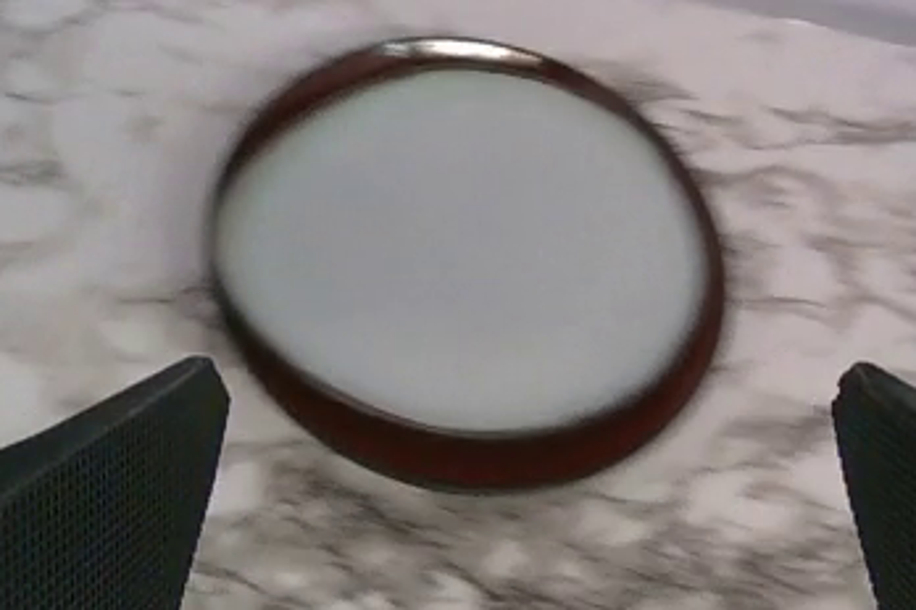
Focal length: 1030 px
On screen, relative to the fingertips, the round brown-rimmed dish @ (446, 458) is lower.
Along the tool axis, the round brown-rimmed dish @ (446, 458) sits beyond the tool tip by 8.7 centimeters.
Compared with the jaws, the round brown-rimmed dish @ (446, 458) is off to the left.
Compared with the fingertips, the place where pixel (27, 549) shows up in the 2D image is lower.
